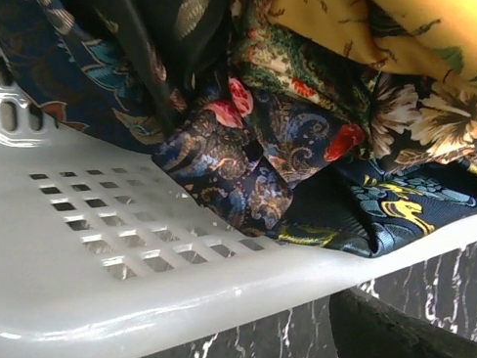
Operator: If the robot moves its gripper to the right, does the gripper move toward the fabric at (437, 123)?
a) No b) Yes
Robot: b)
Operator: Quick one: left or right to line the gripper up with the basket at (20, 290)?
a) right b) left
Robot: b)
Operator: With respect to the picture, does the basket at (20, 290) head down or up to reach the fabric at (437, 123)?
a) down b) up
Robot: b)
